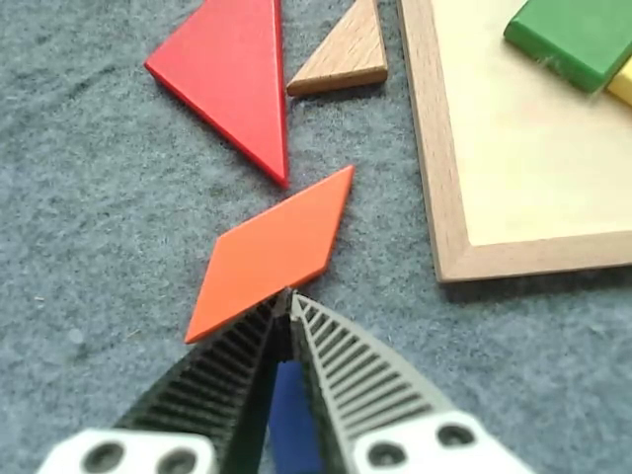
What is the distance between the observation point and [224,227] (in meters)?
0.150

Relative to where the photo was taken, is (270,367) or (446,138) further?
(446,138)

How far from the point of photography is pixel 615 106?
5.65 inches

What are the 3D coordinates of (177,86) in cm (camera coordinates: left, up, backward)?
(4.7, 5.1, -15.3)

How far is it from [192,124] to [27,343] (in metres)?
0.092

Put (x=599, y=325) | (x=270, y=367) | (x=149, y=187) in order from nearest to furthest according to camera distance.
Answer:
(x=270, y=367) < (x=599, y=325) < (x=149, y=187)

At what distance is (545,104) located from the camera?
5.74 inches

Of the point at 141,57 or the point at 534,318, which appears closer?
the point at 534,318

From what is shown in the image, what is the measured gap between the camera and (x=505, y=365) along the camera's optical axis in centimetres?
13.3

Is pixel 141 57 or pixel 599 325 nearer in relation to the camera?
pixel 599 325

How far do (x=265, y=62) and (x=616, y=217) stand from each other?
12.2cm

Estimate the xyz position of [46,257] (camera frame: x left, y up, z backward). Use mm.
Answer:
(92, -7, -154)

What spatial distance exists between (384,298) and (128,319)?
0.274 ft

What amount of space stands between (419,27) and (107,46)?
114 mm

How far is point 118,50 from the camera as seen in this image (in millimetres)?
167

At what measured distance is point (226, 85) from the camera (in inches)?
5.95

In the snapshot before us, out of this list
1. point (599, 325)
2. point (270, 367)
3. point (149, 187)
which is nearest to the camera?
point (270, 367)

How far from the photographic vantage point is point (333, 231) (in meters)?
0.137

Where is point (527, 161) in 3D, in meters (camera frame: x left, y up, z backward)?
(-0.068, 0.024, -0.143)

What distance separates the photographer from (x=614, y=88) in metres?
0.141

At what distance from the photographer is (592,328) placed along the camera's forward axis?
0.132 m

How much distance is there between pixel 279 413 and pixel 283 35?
12.9cm

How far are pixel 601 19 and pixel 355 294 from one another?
0.384 feet
